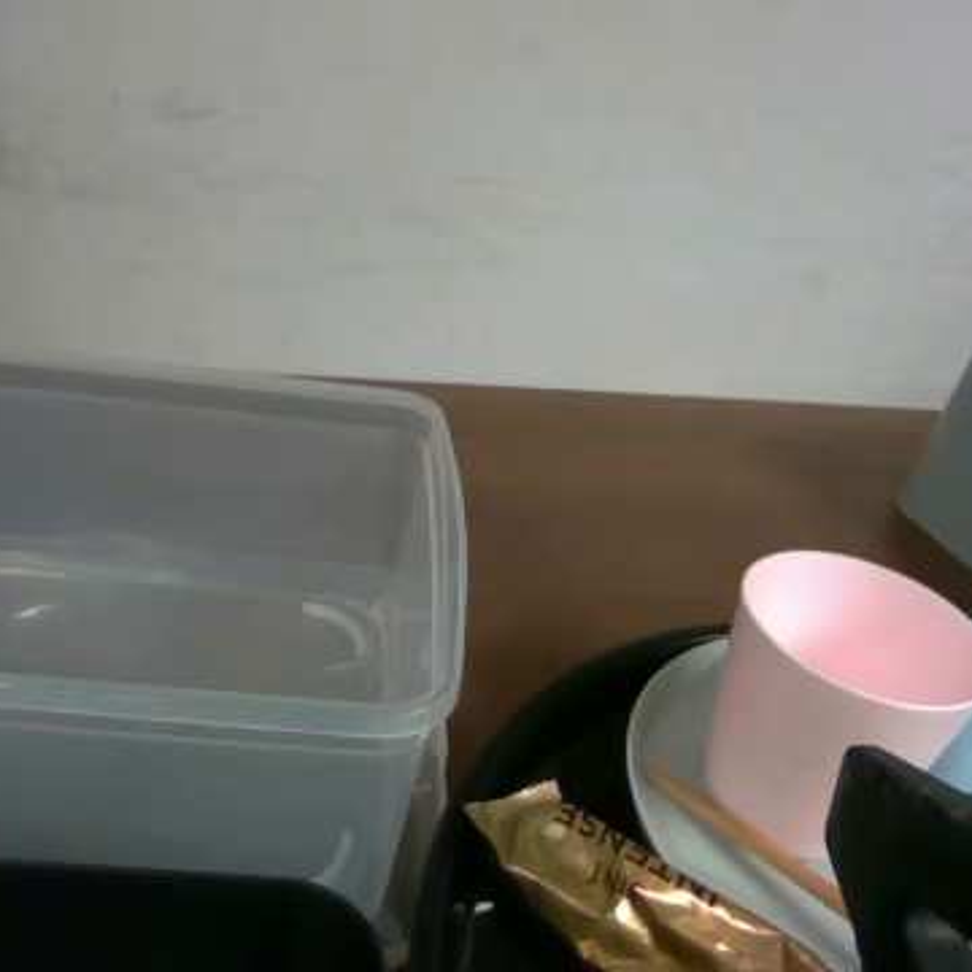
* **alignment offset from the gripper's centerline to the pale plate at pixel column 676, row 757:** Right by 4.0 inches, down by 6.7 inches.
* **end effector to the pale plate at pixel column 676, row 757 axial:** 7.3 inches.
